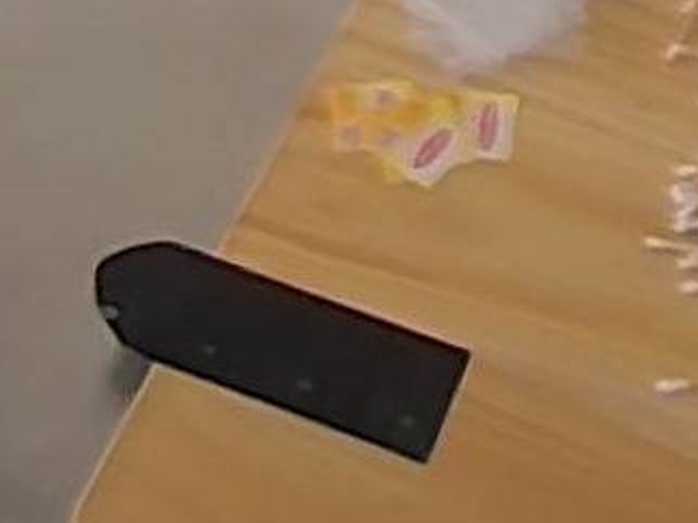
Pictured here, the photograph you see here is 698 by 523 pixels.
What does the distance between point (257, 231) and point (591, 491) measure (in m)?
0.20

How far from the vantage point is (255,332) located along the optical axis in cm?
72.5

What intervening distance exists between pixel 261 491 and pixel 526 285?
162 mm

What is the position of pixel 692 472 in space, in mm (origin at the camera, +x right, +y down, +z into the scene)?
(158, 97, 713)

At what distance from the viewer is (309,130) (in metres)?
0.78

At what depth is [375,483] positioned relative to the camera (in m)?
0.71

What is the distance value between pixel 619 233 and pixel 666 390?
3.29 inches

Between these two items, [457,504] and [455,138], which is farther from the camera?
[455,138]

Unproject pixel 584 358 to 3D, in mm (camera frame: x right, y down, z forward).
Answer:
(112, 46, 732)

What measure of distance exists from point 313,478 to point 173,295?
0.11m

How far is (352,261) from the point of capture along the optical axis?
74.3 centimetres

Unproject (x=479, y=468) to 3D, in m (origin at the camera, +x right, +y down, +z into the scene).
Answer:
(0.060, 0.095, 0.712)

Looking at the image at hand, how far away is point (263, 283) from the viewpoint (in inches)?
28.88

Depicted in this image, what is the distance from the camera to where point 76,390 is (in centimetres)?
81.1

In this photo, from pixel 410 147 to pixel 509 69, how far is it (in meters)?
0.07

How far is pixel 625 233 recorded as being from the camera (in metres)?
0.76

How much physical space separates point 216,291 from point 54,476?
15.0 cm

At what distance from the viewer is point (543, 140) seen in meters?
0.78

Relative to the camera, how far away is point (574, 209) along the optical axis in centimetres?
76.7
